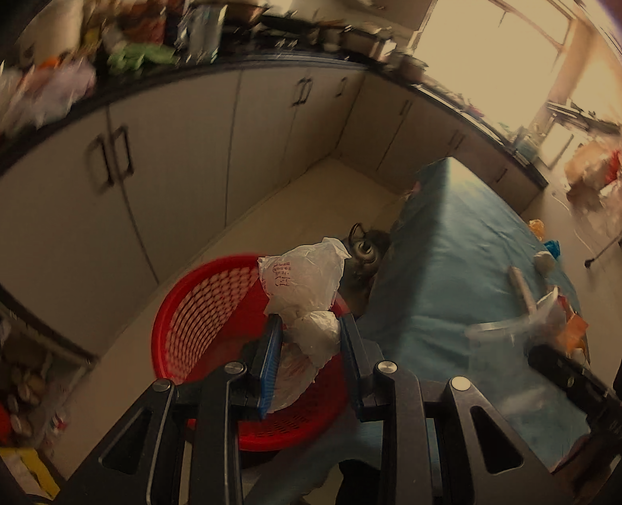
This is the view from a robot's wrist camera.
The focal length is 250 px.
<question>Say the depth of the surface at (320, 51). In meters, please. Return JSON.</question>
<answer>{"value_m": 0.975}</answer>
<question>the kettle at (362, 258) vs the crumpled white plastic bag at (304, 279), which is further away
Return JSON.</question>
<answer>{"value": "kettle"}</answer>
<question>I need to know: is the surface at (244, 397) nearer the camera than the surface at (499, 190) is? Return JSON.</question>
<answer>{"value": true}</answer>
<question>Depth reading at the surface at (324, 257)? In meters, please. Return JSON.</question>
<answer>{"value_m": 0.129}</answer>
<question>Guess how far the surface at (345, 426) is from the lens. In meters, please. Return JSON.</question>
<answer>{"value_m": 0.154}</answer>
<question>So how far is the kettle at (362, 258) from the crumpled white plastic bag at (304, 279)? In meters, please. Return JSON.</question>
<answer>{"value_m": 0.929}</answer>
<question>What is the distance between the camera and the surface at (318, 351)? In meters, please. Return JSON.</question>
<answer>{"value_m": 0.108}</answer>
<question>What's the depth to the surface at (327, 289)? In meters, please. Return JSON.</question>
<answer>{"value_m": 0.124}</answer>
